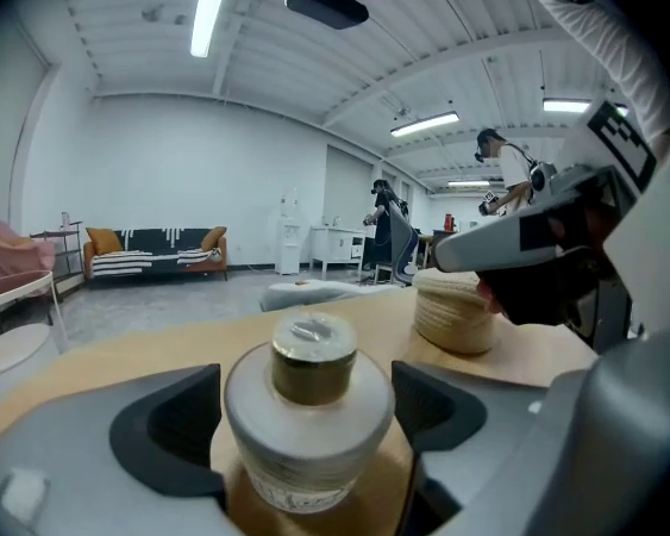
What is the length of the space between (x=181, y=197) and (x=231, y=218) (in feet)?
2.647

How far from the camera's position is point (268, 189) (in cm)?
276.7

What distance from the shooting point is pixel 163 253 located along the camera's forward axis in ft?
5.055

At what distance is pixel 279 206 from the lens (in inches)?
115.54

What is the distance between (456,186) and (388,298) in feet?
22.653

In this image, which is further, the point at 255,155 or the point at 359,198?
the point at 359,198

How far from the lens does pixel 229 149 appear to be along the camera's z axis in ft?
7.317

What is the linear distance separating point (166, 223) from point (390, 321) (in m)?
2.970

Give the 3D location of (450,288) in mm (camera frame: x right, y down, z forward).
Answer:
(146, 24, 209)

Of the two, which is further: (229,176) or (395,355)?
(229,176)

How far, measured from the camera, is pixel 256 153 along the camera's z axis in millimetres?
2512

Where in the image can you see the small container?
[310,406]

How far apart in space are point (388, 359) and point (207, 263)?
86.73 inches

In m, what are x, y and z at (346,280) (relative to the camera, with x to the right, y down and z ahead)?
(0.187, 0.194, 2.801)

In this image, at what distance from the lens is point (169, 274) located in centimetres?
183.6

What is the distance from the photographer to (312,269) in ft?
10.912

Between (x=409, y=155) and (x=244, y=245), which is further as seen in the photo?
(x=409, y=155)

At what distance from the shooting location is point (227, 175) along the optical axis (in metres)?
2.310
